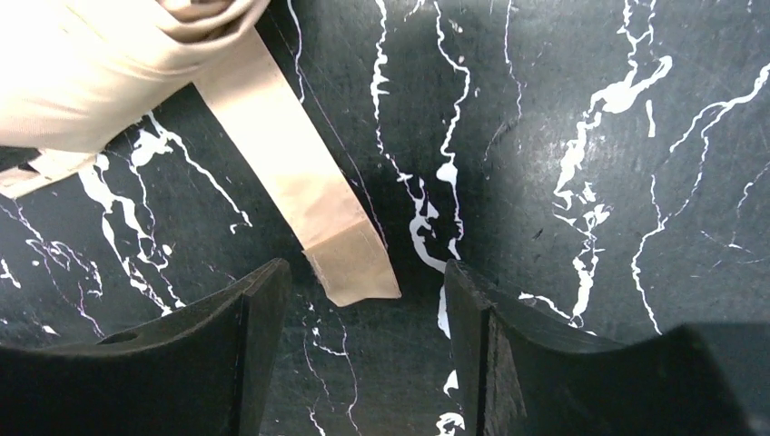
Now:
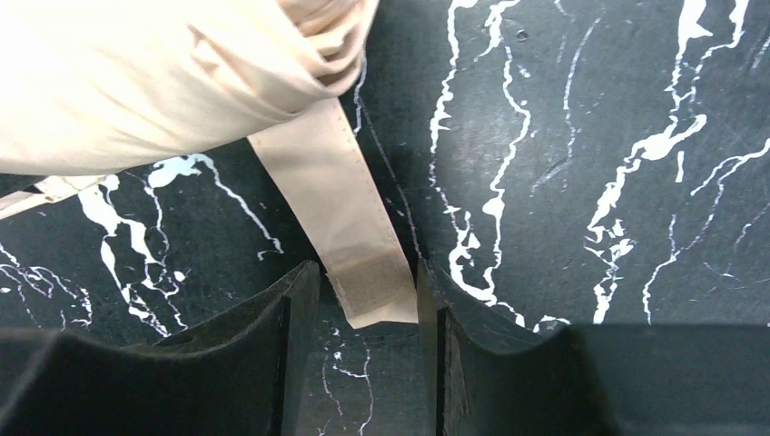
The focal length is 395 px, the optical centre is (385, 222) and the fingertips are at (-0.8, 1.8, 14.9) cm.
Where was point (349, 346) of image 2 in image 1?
[325, 322]
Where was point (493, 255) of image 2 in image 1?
[455, 225]
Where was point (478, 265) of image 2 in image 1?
[440, 236]
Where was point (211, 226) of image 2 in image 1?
[187, 201]
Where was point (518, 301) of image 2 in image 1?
[490, 276]
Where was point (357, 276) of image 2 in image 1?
[332, 252]
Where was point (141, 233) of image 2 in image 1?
[131, 209]
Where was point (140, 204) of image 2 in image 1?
[127, 182]
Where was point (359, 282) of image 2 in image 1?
[334, 258]
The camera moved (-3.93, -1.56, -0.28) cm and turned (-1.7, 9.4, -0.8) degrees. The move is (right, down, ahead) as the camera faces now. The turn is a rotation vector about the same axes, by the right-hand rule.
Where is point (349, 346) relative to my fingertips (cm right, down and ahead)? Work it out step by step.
Same point in image 1: (325, 322)
Lens distortion: small
With the camera's turn undone = (325, 322) rotated by (1.7, -9.4, 0.8) degrees = (256, 312)
Parallax in x = 256 − 349 = -93 px
Pixels from centre = 256 − 385 = -129 px
Depth = (focal length × move right − pixels from centre × move ahead) ÷ parallax = (395 × (-3.93) − (-129) × (-0.28)) ÷ (-93) = (-1552.35 − 36.12) ÷ (-93) = -1588.47 ÷ (-93) = 17.1 cm
Right of the camera = (x − centre x) × depth ÷ focal length = (349 − 385) × 17.1 ÷ 395 = -1.6 cm
Down from the camera = (y − centre y) × depth ÷ focal length = (346 − 222) × 17.1 ÷ 395 = 5.4 cm
From the fingertips = (right, down, depth) − fingertips = (-1.6, 5.4, 17.1) − (-0.8, 1.8, 14.9) = (-0.8, 3.6, 2.2) cm
Would the fingertips close on that exact spot? no
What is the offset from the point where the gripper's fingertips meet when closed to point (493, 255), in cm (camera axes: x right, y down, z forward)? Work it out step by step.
Same point in image 1: (455, 225)
Lens distortion: small
With the camera's turn undone = (455, 225) rotated by (1.7, -9.4, 0.8) degrees = (390, 214)
Parallax in x = 390 − 493 = -103 px
Pixels from centre = 390 − 385 = 5 px
Depth = (focal length × move right − pixels from centre × move ahead) ÷ parallax = (395 × (-3.93) − 5 × (-0.28)) ÷ (-103) = (-1552.35 − (-1.4)) ÷ (-103) = -1550.95 ÷ (-103) = 15.1 cm
Right of the camera = (x − centre x) × depth ÷ focal length = (493 − 385) × 15.1 ÷ 395 = 4.1 cm
Down from the camera = (y − centre y) × depth ÷ focal length = (255 − 222) × 15.1 ÷ 395 = 1.3 cm
From the fingertips = (right, down, depth) − fingertips = (4.1, 1.3, 15.1) − (-0.8, 1.8, 14.9) = (4.9, -0.5, 0.2) cm
Would the fingertips close on that exact spot? maybe
